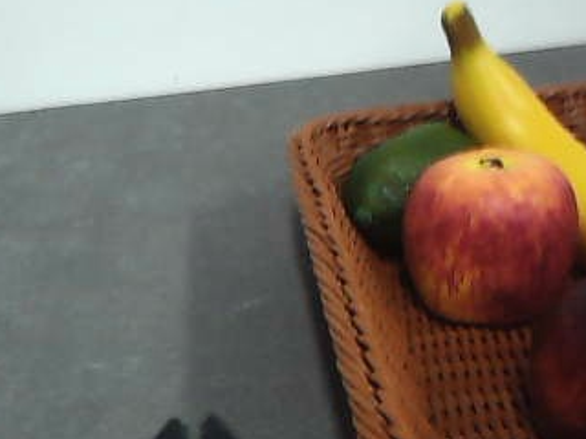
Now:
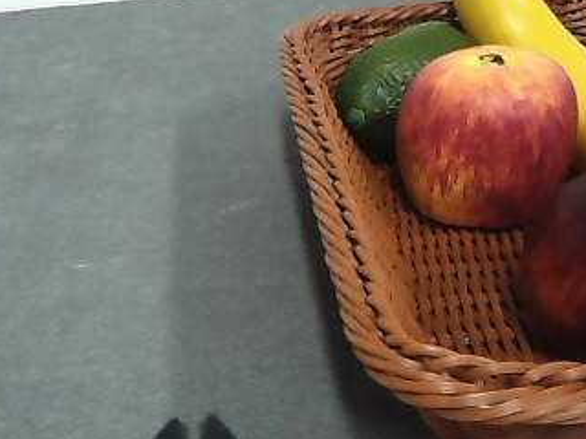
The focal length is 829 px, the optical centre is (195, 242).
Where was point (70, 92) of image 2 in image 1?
[86, 189]
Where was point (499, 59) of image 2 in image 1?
[498, 163]
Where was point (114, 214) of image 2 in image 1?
[130, 313]
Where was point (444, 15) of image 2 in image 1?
[444, 115]
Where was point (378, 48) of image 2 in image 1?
[382, 149]
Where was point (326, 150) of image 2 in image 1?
[335, 253]
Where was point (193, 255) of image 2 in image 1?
[208, 353]
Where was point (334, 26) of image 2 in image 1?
[339, 127]
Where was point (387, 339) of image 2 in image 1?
out of view
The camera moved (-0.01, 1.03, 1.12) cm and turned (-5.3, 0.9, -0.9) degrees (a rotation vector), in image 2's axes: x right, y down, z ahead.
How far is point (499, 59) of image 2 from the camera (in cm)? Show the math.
Match in image 1: (498, 163)
Lens distortion: small
Without the rotation = (498, 163) rotated by (5.3, -0.9, 0.9) degrees = (489, 90)
Shift in y = 90 - 59 = 31 px
Pixels from centre = 90 - 242 = -152 px
Depth = (focal length * move down - pixels from centre * move ahead) / shift = (829 * 1.03 - (-152) * 1.12) / 31 = (853.87 - (-170.24)) / 31 = 1024.11 / 31 = 33.0 cm
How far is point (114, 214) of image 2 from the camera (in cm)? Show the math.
Match in image 1: (130, 313)
Lens distortion: small
Without the rotation = (130, 313) rotated by (5.3, -0.9, 0.9) degrees = (117, 235)
Shift in y = 235 - 214 = 21 px
Pixels from centre = 235 - 242 = -7 px
Depth = (focal length * move down - pixels from centre * move ahead) / shift = (829 * 1.03 - (-7) * 1.12) / 21 = (853.87 - (-7.84)) / 21 = 861.71 / 21 = 41.0 cm
